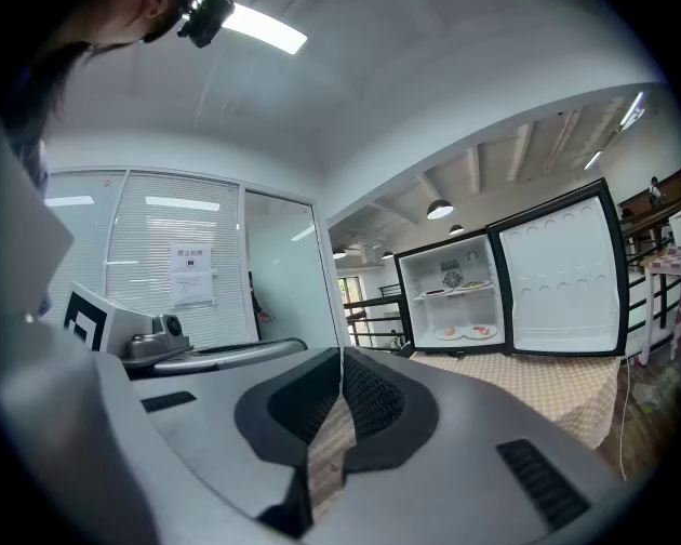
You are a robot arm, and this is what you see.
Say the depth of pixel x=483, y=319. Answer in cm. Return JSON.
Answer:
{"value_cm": 63.0}
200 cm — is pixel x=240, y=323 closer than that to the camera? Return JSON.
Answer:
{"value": true}
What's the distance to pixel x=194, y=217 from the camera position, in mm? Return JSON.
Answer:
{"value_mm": 1059}
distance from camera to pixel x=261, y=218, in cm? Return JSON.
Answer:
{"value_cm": 160.5}
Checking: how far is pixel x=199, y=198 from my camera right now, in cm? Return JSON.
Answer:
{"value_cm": 110.5}
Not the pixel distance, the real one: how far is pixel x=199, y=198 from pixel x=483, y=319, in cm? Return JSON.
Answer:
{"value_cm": 217.8}
